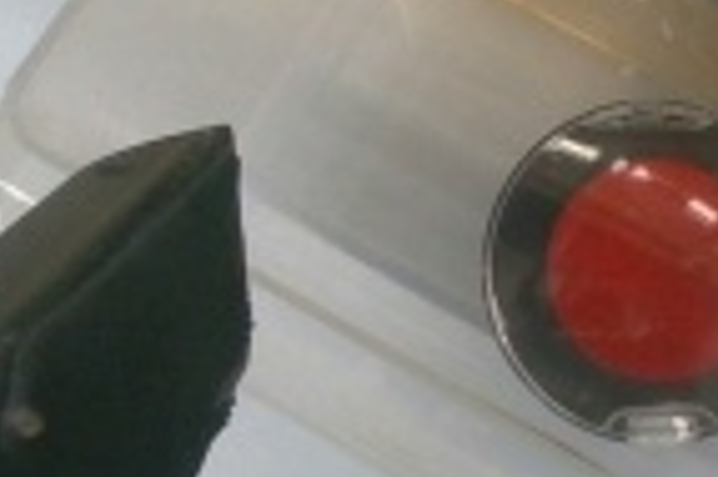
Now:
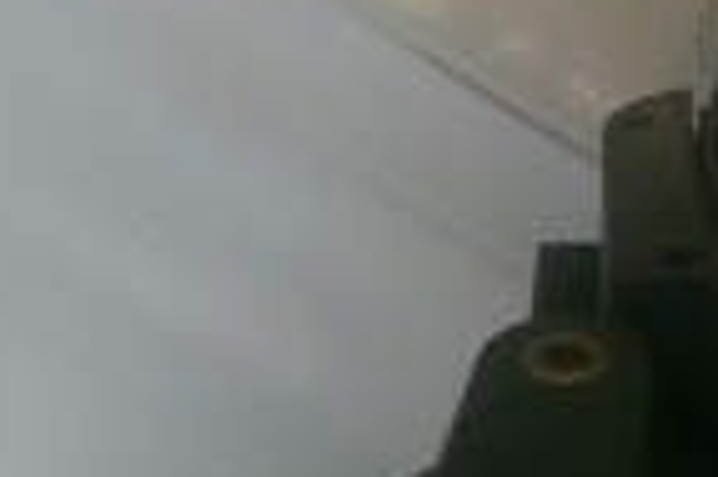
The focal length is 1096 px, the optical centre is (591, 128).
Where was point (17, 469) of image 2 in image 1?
hidden
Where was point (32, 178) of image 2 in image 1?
hidden
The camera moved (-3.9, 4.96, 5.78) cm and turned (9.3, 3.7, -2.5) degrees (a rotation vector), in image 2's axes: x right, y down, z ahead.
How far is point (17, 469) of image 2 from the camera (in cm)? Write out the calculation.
Match in image 1: hidden, so can't triangulate
Estimated depth ≈ 13.4 cm
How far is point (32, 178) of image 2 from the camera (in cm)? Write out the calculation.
Match in image 1: hidden, so can't triangulate
Estimated depth ≈ 14.8 cm
